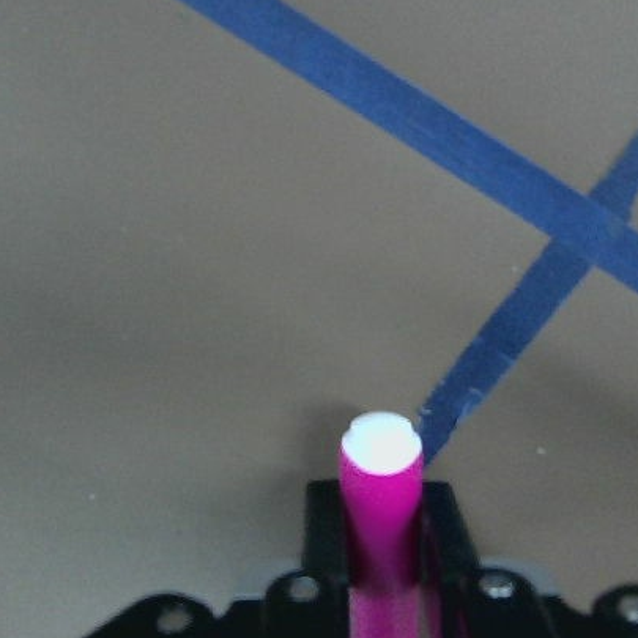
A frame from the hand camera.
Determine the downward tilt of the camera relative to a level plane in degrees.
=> 67°
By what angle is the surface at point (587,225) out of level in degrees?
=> 0°
